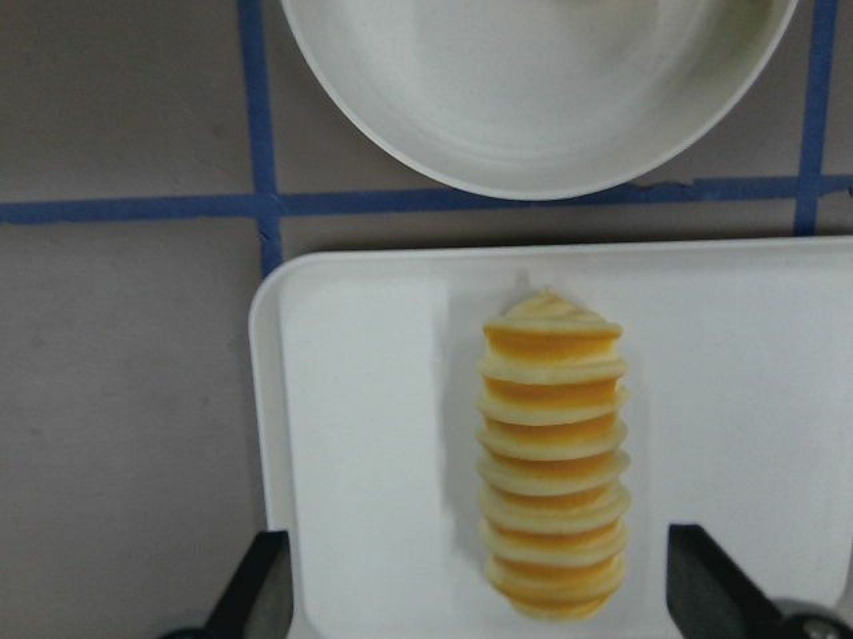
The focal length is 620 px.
Q: what sideways move puts the gripper in line with the plate near x=504, y=99? Roughly is fine.
A: right: 0.02 meters
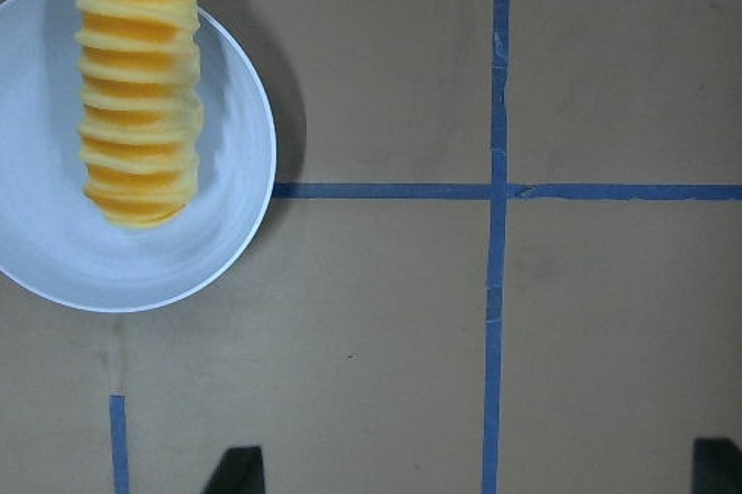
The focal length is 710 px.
Q: what sideways move puts the gripper in line with the plate near x=9, y=114? Roughly is fine.
A: left: 0.27 meters
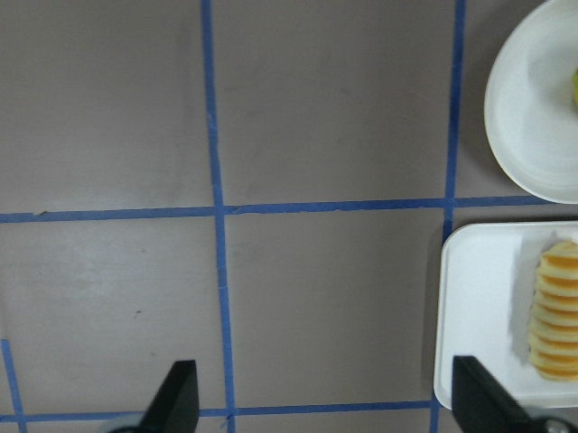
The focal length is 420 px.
Q: what sideways move puts the gripper in line with the plate near x=530, y=112? Roughly is fine.
A: right: 0.22 meters
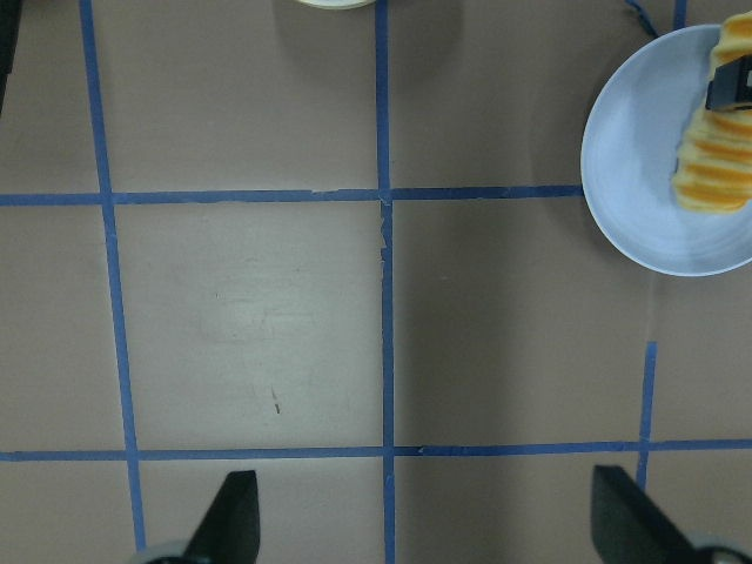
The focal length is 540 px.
Q: what sideways move puts the gripper in line with the plate near x=643, y=108? Roughly is fine.
A: right: 0.21 meters
